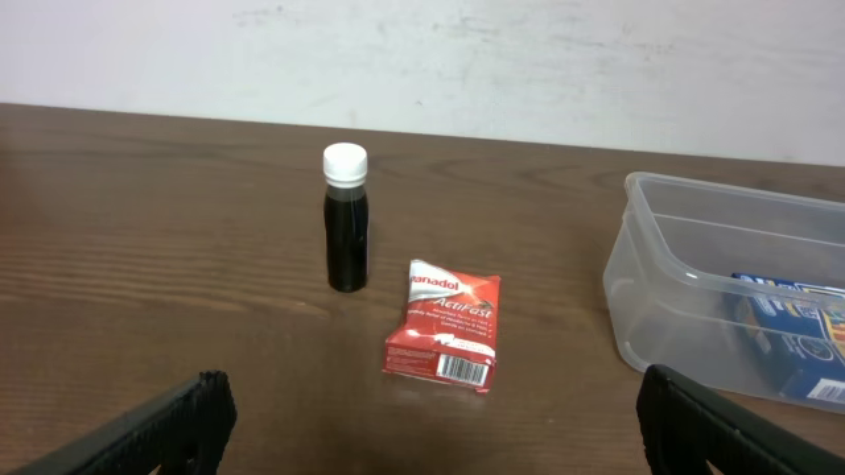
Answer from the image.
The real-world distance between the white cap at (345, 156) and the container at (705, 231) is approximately 29 centimetres.
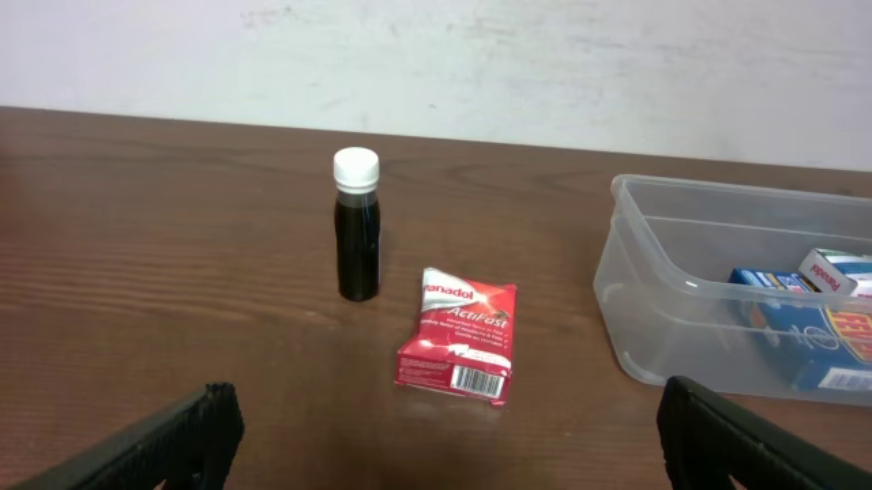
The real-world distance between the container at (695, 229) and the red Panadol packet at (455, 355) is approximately 21 centimetres.
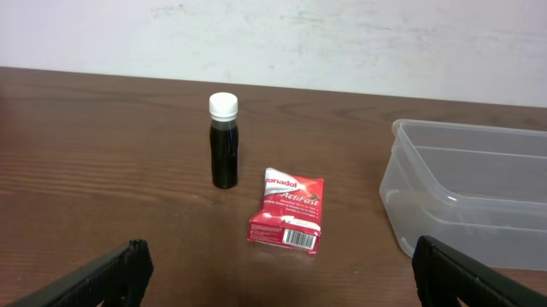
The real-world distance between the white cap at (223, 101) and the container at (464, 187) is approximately 34 centimetres.
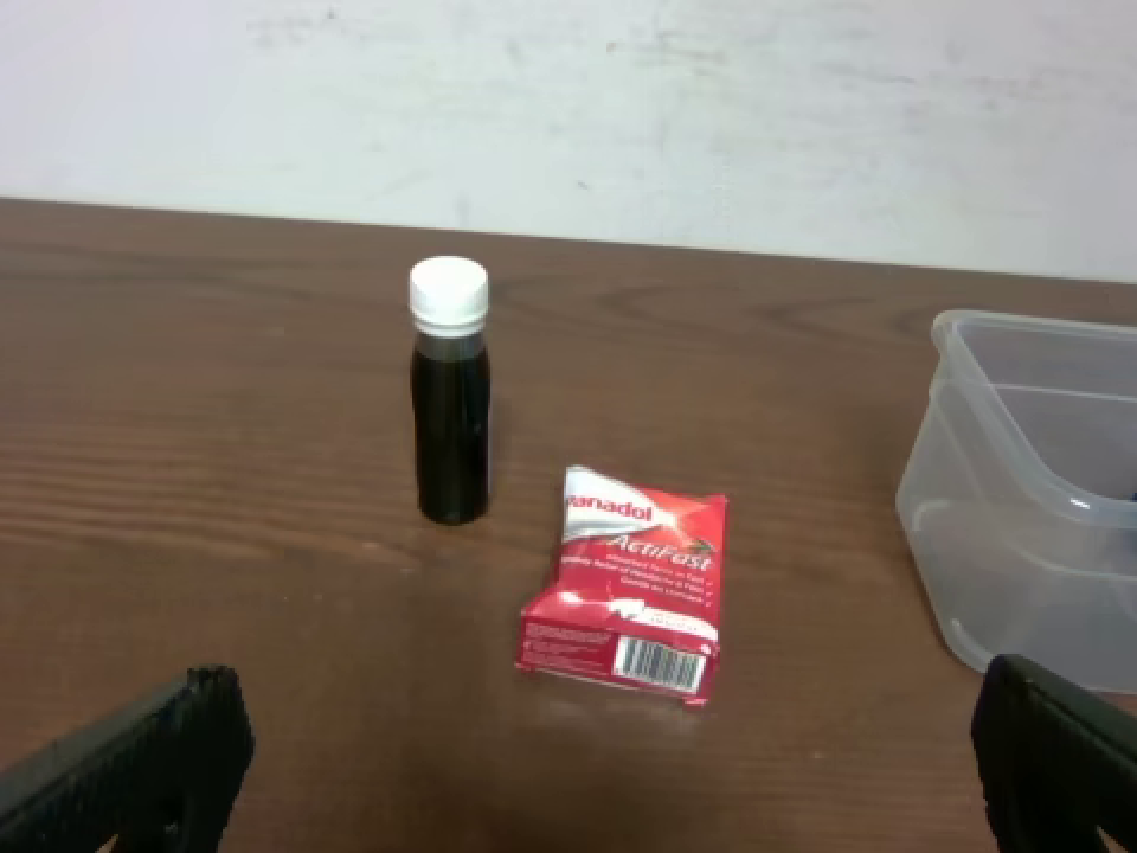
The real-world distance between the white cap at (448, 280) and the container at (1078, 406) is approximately 27 centimetres.
